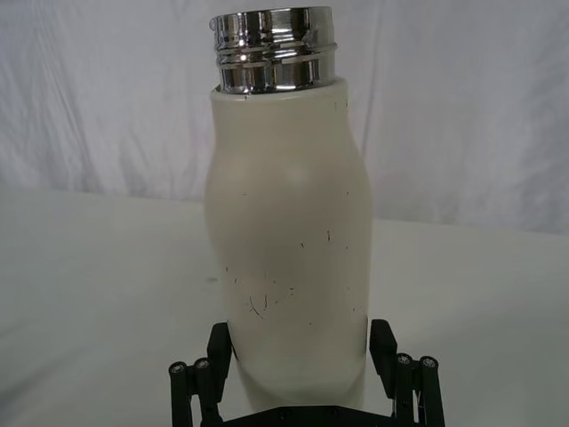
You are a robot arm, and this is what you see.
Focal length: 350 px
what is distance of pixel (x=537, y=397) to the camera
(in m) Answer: About 0.227 m.
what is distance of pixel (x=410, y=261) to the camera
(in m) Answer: About 0.372 m.
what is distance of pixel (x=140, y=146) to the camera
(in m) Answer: About 0.597 m.
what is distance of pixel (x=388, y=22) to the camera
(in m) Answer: About 0.394 m.
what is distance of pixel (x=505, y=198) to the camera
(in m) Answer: About 0.445 m.
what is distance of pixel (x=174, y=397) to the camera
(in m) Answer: About 0.137 m.
